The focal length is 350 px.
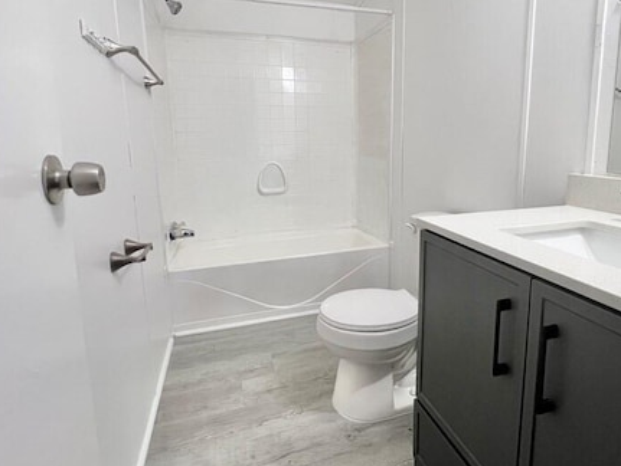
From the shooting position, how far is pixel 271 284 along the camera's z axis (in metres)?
2.45

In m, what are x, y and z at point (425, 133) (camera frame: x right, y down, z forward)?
(0.63, -0.55, 1.81)

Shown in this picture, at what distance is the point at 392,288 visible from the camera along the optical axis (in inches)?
99.4

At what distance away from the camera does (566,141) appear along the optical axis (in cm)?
111

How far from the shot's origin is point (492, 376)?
76 centimetres

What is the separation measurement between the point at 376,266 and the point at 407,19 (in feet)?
5.37

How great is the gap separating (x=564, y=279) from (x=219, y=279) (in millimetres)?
2062

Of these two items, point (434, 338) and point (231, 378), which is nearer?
point (434, 338)

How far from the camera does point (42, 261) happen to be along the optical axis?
0.61 meters

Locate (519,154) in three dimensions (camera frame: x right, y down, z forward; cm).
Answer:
(78, -30, 121)

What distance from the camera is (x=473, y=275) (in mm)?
803

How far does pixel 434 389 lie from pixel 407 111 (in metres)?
1.54

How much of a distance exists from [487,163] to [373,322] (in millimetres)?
800

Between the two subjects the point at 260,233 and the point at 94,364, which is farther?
the point at 260,233

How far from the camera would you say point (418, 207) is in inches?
77.6

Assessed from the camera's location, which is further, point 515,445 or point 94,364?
point 94,364

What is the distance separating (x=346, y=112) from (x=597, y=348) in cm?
287

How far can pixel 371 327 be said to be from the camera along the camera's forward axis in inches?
55.7

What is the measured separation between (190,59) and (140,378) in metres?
2.32

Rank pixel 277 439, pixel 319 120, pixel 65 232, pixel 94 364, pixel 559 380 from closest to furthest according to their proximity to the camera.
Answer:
pixel 559 380
pixel 65 232
pixel 94 364
pixel 277 439
pixel 319 120

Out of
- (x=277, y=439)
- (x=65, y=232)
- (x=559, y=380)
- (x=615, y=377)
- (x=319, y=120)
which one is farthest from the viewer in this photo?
(x=319, y=120)

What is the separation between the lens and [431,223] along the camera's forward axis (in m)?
0.96

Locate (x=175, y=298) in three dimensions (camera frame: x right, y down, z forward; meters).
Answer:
(-0.80, 0.38, 2.34)
